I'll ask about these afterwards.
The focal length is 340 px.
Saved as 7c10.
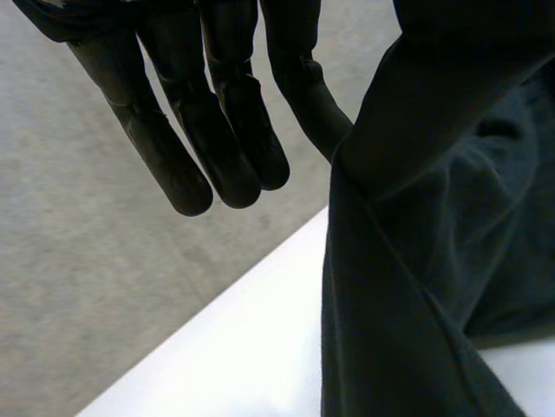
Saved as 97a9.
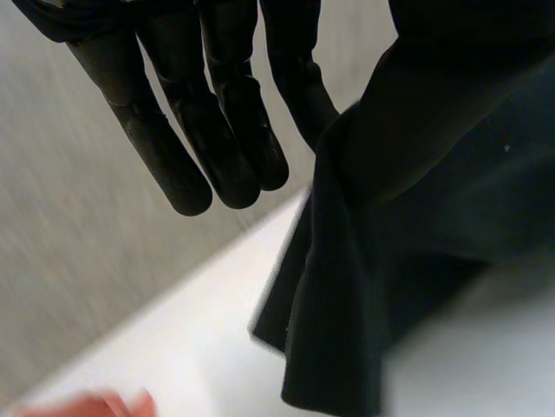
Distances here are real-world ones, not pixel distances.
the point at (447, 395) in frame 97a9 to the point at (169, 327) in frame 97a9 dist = 39 cm
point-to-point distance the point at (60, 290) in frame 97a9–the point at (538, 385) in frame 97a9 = 61 cm
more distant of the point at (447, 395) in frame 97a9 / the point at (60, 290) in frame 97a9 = the point at (60, 290) in frame 97a9
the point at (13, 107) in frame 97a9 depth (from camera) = 48 cm
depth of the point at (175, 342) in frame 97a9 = 47 cm
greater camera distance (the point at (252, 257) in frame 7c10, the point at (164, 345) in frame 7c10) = the point at (252, 257) in frame 7c10
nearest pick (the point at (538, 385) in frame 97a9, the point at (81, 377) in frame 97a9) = the point at (538, 385) in frame 97a9
